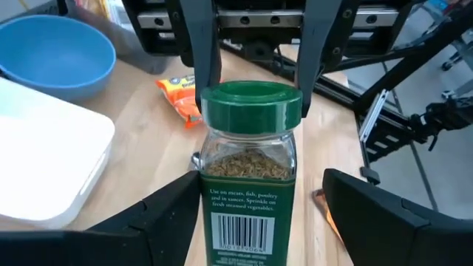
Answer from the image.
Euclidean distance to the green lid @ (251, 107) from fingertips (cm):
4
